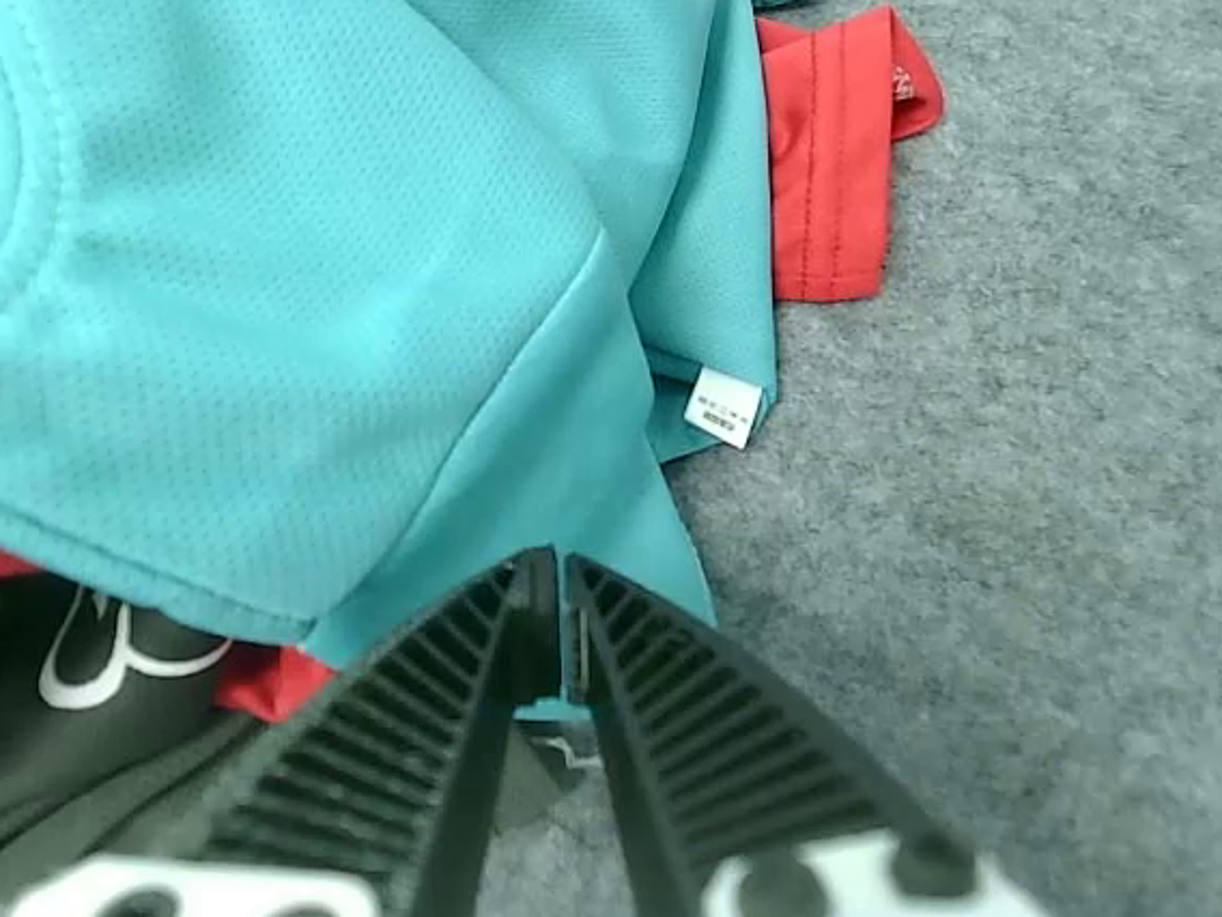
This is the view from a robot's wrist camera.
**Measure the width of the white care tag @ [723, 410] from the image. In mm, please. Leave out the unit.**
14

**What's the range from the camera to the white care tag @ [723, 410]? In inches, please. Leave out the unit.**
7.6

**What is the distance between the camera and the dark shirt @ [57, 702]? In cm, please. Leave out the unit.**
13.9

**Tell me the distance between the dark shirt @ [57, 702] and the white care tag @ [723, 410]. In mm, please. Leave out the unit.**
122

